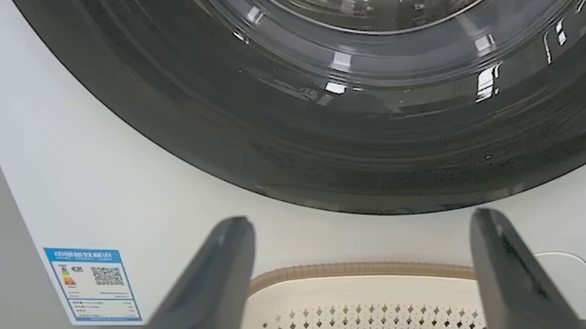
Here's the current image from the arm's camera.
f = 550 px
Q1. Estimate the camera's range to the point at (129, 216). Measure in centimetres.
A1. about 49.1 centimetres

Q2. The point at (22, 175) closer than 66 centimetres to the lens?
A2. yes

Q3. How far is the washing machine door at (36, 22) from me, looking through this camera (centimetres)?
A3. about 35.7 centimetres

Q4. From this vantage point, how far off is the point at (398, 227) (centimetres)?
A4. about 48.7 centimetres

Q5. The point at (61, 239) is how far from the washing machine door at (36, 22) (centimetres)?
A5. about 22.2 centimetres

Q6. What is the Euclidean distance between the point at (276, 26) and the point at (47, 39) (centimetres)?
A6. about 14.5 centimetres

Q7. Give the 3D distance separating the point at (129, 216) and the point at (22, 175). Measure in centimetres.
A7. about 8.6 centimetres

